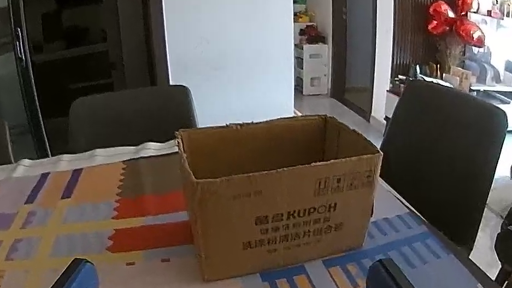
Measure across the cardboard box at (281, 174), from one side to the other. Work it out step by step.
Real size ~ 20.7 cm
Edge pixels: (275, 119), (293, 264)
Size in pixels = sqrt((293 - 275)**2 + (264 - 119)**2) = 146 px
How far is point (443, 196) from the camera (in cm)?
75.9
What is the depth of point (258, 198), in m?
0.361
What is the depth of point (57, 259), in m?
0.448
